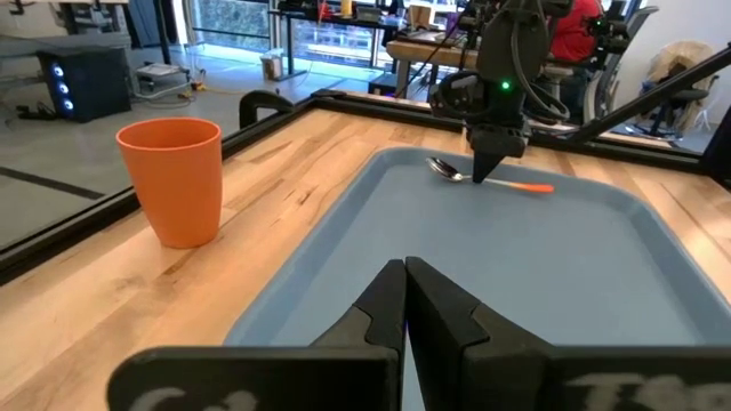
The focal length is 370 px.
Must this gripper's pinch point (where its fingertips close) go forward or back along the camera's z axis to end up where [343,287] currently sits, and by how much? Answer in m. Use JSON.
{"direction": "forward", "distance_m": 0.208}

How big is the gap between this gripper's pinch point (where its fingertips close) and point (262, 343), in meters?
0.18

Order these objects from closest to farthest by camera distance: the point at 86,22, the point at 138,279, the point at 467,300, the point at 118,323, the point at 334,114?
the point at 467,300 → the point at 118,323 → the point at 138,279 → the point at 334,114 → the point at 86,22

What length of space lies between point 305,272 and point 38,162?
2912 millimetres

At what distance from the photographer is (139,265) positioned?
0.32 metres

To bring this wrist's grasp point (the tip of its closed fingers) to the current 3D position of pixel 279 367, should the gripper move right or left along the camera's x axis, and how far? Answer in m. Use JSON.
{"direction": "left", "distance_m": 0.019}

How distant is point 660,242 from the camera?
1.304ft

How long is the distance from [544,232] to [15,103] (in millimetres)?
4064

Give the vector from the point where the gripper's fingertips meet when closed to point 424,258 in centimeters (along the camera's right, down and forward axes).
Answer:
(4.4, 3.0, 25.4)

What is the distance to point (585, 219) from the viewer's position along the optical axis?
0.46 metres

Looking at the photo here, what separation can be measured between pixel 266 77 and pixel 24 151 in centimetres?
282.2

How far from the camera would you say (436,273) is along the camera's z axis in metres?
0.09

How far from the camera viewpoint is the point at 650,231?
0.42 meters

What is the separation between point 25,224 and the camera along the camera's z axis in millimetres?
1782

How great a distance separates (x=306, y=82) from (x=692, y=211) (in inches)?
181.06

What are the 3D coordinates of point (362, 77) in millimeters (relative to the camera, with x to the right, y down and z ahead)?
(-86, -1759, 4918)

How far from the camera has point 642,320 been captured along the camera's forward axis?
0.31 m

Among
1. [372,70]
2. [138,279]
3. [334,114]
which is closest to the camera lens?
[138,279]

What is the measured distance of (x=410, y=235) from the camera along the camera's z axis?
395 millimetres

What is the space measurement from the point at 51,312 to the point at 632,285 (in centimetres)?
49.3

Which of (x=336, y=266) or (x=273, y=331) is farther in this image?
(x=336, y=266)

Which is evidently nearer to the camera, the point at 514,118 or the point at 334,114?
the point at 514,118

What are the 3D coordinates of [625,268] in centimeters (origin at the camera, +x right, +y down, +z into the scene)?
(26.4, 6.2, 37.7)

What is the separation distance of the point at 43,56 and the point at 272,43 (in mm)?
2729

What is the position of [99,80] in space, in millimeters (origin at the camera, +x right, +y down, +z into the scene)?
(-2234, -1068, 3035)

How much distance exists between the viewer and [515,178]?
0.54m
